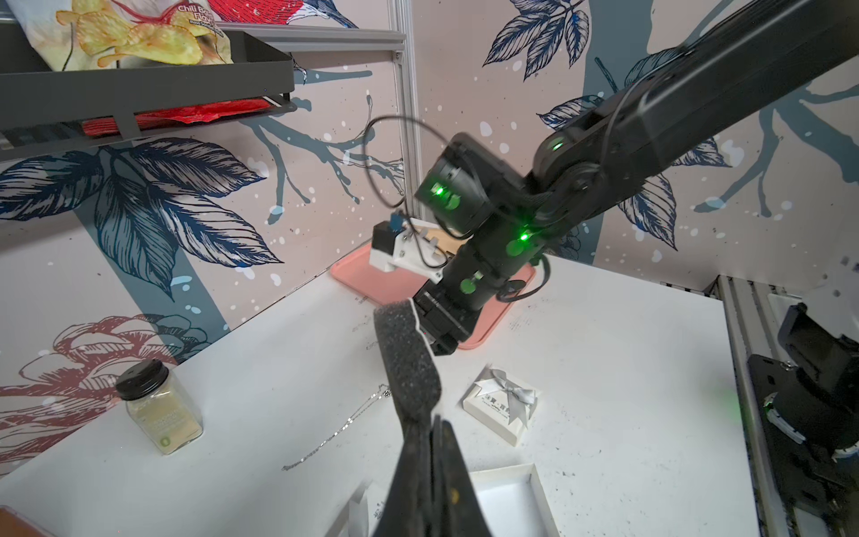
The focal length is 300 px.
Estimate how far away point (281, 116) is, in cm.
57.1
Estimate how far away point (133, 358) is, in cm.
46.0
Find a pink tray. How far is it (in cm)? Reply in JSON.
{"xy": [386, 287], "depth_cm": 61.1}
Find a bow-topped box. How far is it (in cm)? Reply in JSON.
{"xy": [499, 401], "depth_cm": 37.8}
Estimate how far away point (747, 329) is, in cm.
47.8
